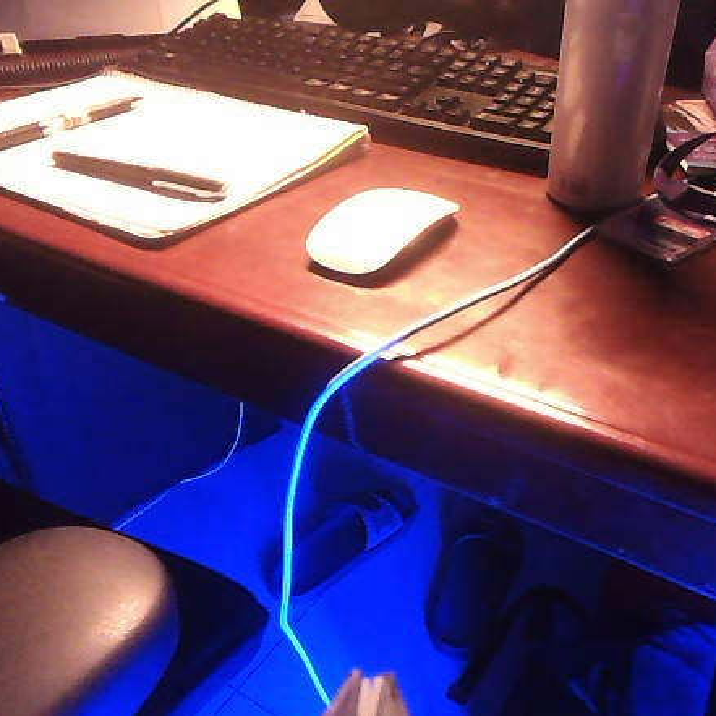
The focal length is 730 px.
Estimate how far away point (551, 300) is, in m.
0.40
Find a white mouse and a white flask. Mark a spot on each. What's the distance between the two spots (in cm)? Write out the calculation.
White mouse: at (376, 222), depth: about 44.7 cm
White flask: at (614, 52), depth: about 43.6 cm
Difference in the image plane: about 17.2 cm
Depth difference = 44.7 - 43.6 = 1.1 cm
Total distance = sqrt(difference in the image plane^2 + depth difference^2) = sqrt(17.2^2 + 1.1^2) = 17.2 cm
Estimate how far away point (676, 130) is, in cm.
61.0
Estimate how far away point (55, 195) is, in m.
0.48
